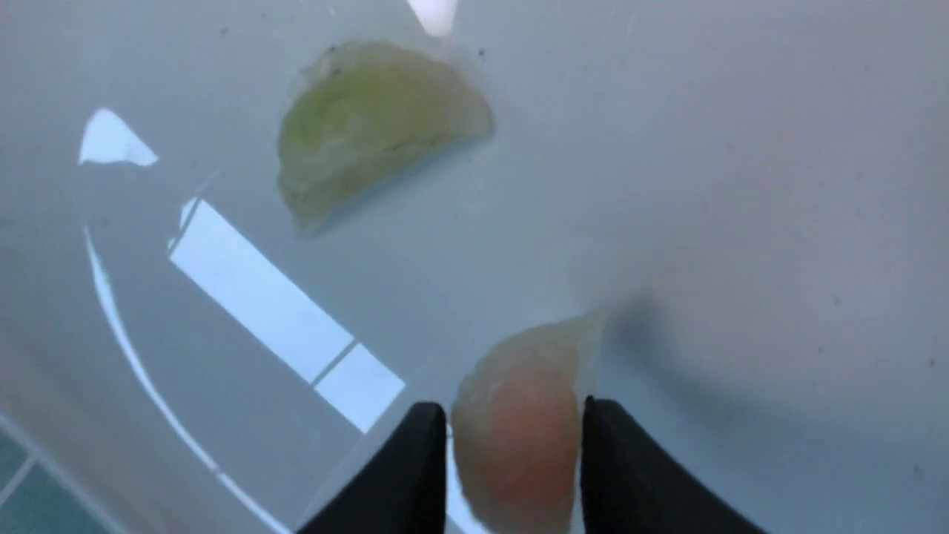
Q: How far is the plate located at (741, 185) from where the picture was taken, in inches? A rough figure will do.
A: 5
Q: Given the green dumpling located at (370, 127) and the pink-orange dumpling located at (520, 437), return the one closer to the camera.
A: pink-orange dumpling
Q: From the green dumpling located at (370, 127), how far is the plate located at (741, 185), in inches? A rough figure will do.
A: 3
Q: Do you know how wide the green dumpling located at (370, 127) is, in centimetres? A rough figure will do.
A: 3
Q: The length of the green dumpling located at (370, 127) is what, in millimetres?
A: 45
